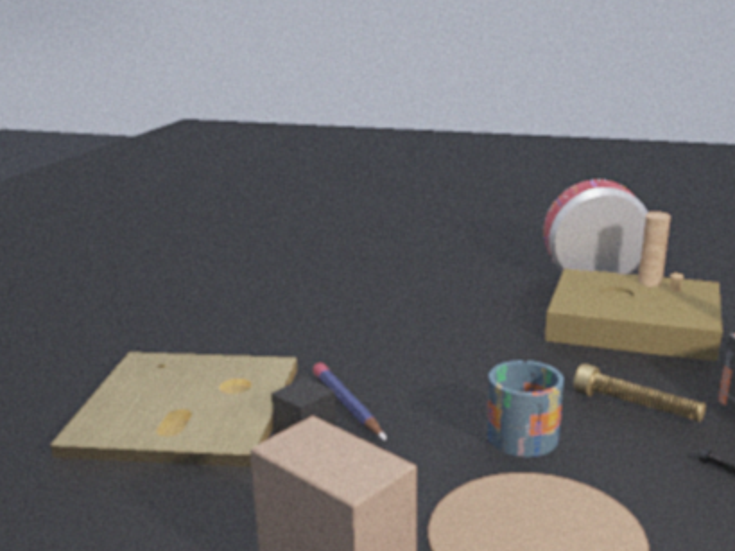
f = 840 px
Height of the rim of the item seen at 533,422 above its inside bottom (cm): 4
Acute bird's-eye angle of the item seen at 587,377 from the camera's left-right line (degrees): 37
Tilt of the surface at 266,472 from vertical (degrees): 0
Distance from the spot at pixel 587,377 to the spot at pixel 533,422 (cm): 8
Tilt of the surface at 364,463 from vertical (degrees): 90
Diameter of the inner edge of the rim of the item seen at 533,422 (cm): 4
